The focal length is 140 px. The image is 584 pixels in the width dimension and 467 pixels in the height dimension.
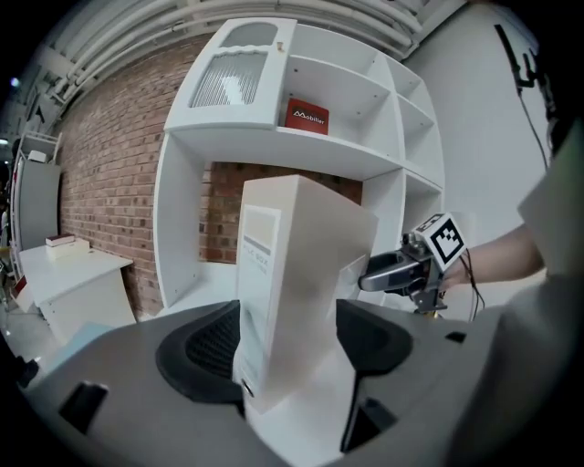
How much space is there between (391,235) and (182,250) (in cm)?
70.6

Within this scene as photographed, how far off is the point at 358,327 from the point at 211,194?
2.249ft

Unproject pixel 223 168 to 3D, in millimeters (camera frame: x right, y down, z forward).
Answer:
(-310, -298, 559)

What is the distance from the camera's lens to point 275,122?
0.272m

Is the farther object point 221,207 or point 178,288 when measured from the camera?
point 221,207

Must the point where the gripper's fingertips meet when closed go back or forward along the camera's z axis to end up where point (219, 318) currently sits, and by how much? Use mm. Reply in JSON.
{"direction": "back", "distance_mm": 51}

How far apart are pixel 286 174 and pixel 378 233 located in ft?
1.501

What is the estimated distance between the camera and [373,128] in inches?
17.43

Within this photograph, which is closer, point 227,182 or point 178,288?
point 178,288

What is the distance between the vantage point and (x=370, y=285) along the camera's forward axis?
18.4 centimetres

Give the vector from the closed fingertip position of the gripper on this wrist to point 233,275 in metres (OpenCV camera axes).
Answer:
(-0.253, 0.127, 0.435)

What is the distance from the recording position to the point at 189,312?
5.5cm

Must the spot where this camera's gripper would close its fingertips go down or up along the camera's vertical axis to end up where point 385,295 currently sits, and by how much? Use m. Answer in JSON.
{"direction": "down", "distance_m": 0.161}

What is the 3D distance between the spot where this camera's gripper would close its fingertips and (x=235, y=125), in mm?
373

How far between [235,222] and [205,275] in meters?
0.273

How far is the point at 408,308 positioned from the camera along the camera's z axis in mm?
414

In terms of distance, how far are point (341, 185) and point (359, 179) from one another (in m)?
0.097

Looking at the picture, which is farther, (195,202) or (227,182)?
(227,182)

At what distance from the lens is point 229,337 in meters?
0.067

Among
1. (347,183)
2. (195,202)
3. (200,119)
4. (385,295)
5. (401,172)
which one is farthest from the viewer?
(347,183)

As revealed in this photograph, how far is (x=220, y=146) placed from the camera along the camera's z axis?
0.367m

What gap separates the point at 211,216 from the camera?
0.581m

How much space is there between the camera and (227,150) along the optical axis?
401 millimetres

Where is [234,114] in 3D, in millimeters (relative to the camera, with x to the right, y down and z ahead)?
(-132, -280, 251)

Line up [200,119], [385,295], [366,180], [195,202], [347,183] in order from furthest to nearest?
[347,183] > [366,180] > [195,202] > [385,295] > [200,119]

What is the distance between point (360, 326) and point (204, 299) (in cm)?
50.6

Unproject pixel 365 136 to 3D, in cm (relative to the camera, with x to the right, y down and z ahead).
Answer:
(33.4, -43.8, 50.2)
